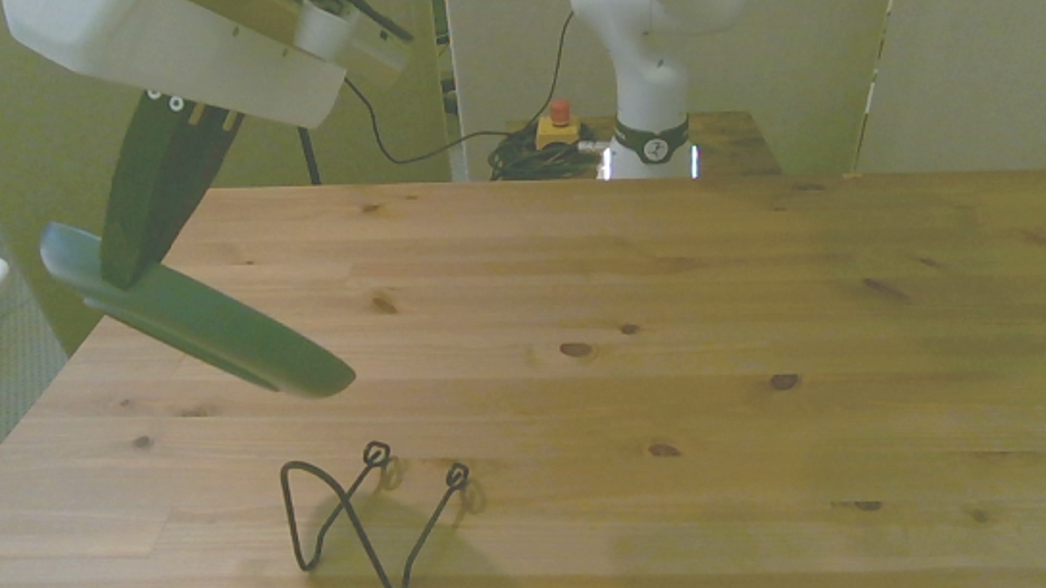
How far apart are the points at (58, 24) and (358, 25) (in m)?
0.188
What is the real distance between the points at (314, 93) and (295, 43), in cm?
4.5
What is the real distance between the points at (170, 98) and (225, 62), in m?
0.029
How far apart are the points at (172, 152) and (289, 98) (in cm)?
7.4
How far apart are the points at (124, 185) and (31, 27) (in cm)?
9.8
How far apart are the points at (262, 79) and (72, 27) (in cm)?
11.2
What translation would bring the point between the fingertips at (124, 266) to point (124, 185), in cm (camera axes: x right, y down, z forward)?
1.1, -3.8, -2.0
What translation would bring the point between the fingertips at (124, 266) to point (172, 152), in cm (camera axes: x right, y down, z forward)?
3.6, -5.2, -2.6
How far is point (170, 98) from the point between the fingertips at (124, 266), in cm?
9.2
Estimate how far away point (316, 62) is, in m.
0.400
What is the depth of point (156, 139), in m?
0.333
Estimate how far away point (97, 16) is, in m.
0.250
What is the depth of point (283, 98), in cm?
38.6
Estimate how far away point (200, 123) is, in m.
0.344
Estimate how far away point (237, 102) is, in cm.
36.4
